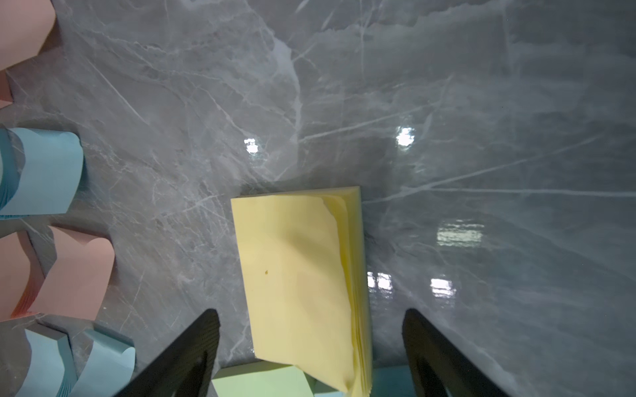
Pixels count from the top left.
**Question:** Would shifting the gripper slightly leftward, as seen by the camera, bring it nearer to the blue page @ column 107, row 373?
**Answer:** yes

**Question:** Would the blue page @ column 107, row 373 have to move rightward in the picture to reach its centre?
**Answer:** yes

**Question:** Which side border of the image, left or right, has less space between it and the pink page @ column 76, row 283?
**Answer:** left

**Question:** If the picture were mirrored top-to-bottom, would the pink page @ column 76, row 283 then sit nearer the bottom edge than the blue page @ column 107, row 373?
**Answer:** yes

